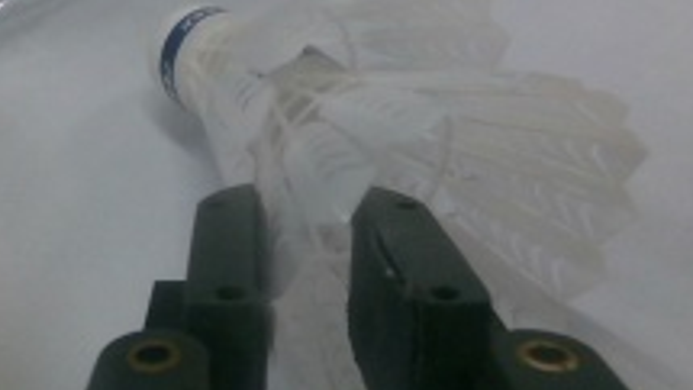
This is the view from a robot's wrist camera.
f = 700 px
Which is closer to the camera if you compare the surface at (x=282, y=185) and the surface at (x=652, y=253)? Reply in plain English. When the surface at (x=282, y=185) and the surface at (x=652, y=253) are compared by distance to the camera, the closer is the surface at (x=282, y=185).
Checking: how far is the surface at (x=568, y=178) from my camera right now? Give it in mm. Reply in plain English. Looking through the camera, the surface at (x=568, y=178) is about 131 millimeters away.
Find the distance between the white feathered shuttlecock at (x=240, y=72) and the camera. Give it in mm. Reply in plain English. The white feathered shuttlecock at (x=240, y=72) is at a depth of 126 millimeters.
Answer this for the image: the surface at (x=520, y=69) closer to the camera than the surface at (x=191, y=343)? No.
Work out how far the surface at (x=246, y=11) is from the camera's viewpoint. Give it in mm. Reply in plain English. The camera's distance to the surface at (x=246, y=11) comes out to 202 millimeters.
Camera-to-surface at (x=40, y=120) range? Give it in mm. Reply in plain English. In this image, the depth of the surface at (x=40, y=120) is roughly 177 millimeters.
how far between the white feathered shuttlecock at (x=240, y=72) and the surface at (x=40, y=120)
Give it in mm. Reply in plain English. Going straight from the white feathered shuttlecock at (x=240, y=72) to the surface at (x=40, y=120) covers 80 millimeters.
